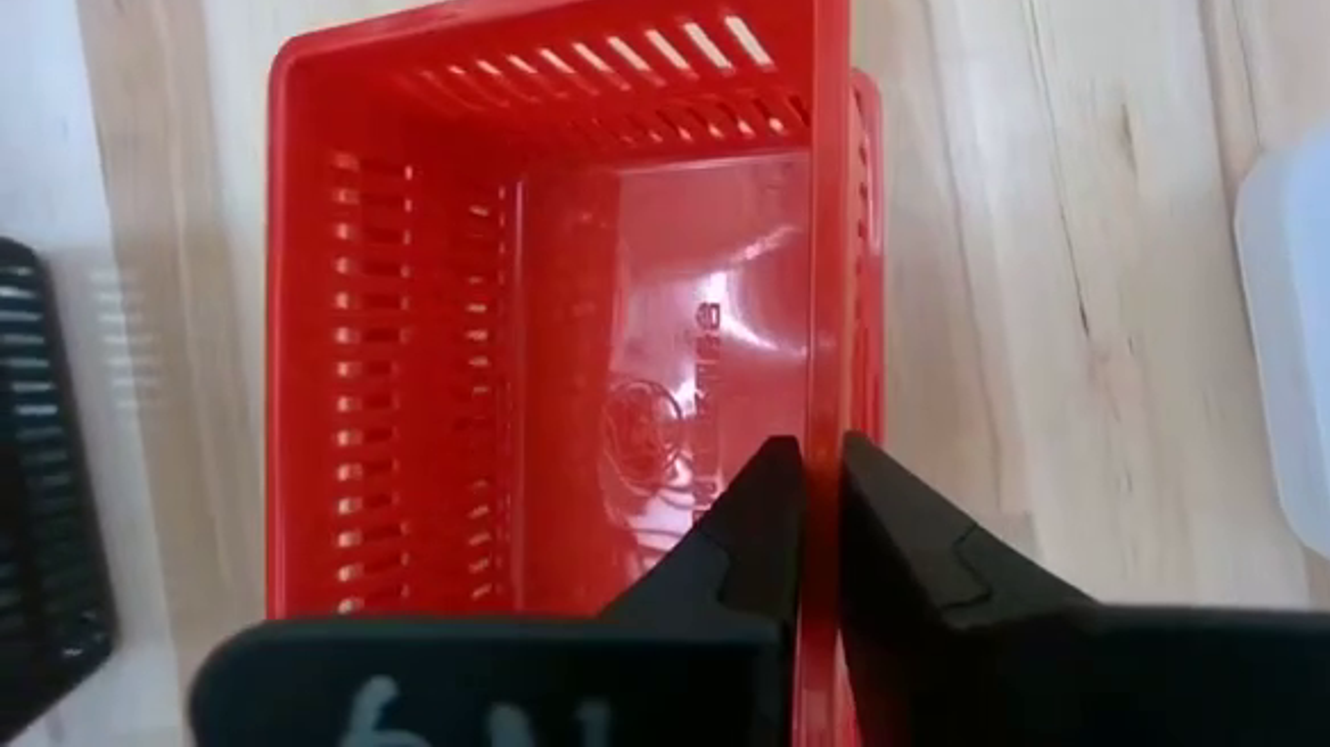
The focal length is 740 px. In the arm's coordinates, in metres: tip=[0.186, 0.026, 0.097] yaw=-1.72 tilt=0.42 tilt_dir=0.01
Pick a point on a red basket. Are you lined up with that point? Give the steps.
Red basket: at (575, 146)
Where the gripper would land: (797, 425)
Offset right in the picture ≈ -0.049 m
Offset up in the picture ≈ 0.065 m
Picture right, in the arm's axes = (cos(yaw), sin(yaw)) = (cos(-1.72), sin(-1.72)) = (-0.149, -0.989)
Picture up, in the arm's axes = (-sin(yaw), cos(yaw)) = (0.989, -0.149)
Move = offset right × picture right + offset up × picture up = -0.049 × (-0.149, -0.989) + 0.065 × (0.989, -0.149) = (0.072, 0.039) m
New position = tip + move = (0.186, 0.026) + (0.072, 0.039) = (0.258, 0.065) m
Length of the move = √(0.072² + 0.039²) = 0.082 m
Lined up (within 0.02 m)? 0.082 ≥ 0.02, so no
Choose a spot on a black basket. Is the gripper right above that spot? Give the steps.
Black basket: at (58, 613)
Where the gripper would land: (797, 425)
Offset right in the picture ≈ -0.206 m
Offset up in the picture ≈ -0.052 m
Picture right, in the arm's axes = (cos(yaw), sin(yaw)) = (cos(-1.72), sin(-1.72)) = (-0.149, -0.989)
Picture up, in the arm's axes = (-sin(yaw), cos(yaw)) = (0.989, -0.149)
Move = offset right × picture right + offset up × picture up = -0.206 × (-0.149, -0.989) + (-0.052) × (0.989, -0.149) = (-0.021, 0.211) m
New position = tip + move = (0.186, 0.026) + (-0.021, 0.211) = (0.165, 0.237) m
Length of the move = √((-0.021)² + 0.211²) = 0.212 m
Lined up (within 0.02 m)? 0.212 ≥ 0.02, so no
